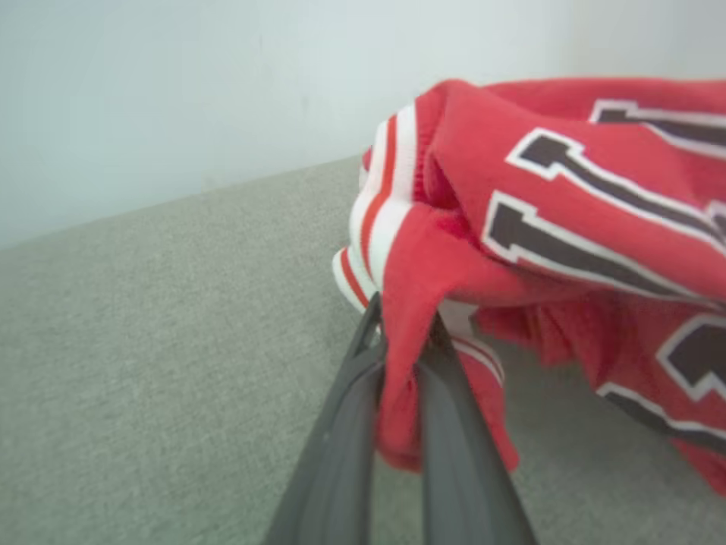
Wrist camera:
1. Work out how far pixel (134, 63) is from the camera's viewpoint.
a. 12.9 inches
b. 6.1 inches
a
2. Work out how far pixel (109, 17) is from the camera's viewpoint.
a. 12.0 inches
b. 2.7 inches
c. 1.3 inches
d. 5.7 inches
a
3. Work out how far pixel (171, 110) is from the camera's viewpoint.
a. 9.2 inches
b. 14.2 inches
b
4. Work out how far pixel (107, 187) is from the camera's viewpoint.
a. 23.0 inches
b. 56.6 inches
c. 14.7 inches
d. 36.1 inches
c
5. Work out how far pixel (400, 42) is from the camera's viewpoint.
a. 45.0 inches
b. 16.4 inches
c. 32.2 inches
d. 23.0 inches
b
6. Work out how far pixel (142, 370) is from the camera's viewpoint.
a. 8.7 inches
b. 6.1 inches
b
